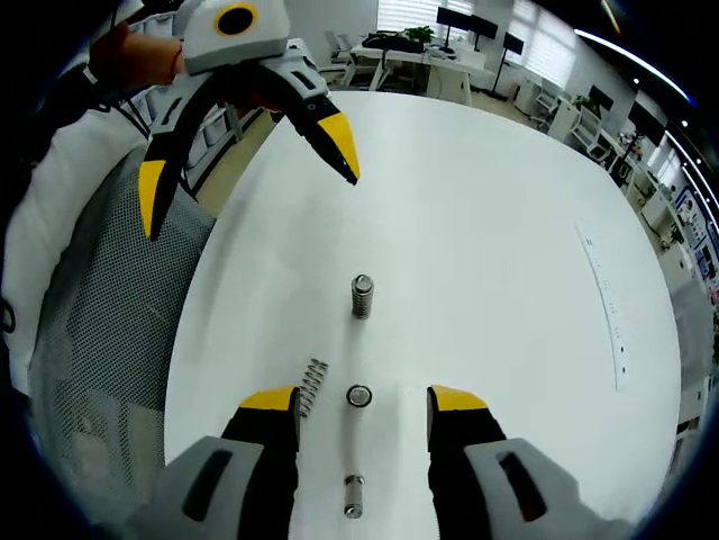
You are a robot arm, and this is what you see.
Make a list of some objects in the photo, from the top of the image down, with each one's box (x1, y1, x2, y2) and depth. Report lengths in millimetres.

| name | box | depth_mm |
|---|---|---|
| white desk | [165, 92, 680, 539] | 251 |
| small metal cylinder | [352, 274, 374, 320] | 162 |
| metal spring | [299, 359, 328, 417] | 180 |
| small metal cylinder | [346, 385, 373, 408] | 177 |

